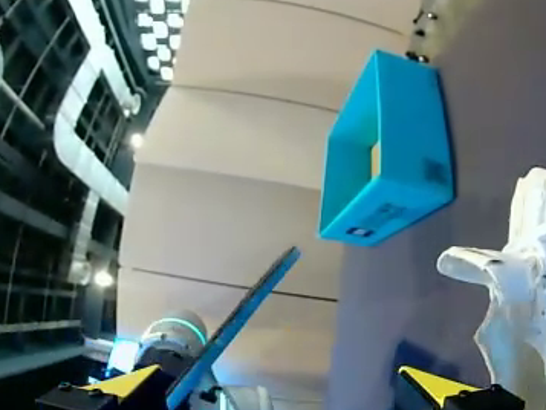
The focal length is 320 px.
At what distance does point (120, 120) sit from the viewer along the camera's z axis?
264.59 inches

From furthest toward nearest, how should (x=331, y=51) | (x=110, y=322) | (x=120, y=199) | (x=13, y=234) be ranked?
(x=120, y=199) → (x=110, y=322) → (x=13, y=234) → (x=331, y=51)

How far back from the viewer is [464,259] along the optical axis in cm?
19.5

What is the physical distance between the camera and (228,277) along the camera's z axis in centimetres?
193.9

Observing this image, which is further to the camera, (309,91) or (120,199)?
(120,199)

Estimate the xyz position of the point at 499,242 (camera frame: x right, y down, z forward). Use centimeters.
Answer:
(29.3, 3.7, 34.3)

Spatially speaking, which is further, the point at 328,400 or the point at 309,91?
the point at 309,91

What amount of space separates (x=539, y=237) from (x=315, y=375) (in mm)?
2007

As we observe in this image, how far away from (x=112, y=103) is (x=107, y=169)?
149.3 cm

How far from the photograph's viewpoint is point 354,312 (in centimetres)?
81.3

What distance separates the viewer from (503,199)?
0.348 m

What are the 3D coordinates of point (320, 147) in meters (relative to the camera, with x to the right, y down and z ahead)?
(0.321, -0.399, 2.182)

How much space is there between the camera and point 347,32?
2.231m

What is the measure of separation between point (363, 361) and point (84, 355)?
7.494m

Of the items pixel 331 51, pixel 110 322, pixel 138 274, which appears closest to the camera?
pixel 138 274

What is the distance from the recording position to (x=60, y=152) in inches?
195.19

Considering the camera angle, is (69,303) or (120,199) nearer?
(69,303)

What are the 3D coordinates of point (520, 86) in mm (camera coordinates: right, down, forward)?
(332, -180, 324)

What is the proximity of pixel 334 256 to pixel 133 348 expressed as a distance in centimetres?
139.7

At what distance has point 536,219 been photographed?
0.212 meters

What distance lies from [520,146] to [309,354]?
1895 mm

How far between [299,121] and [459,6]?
1.482 metres

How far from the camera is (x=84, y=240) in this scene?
20.296 ft
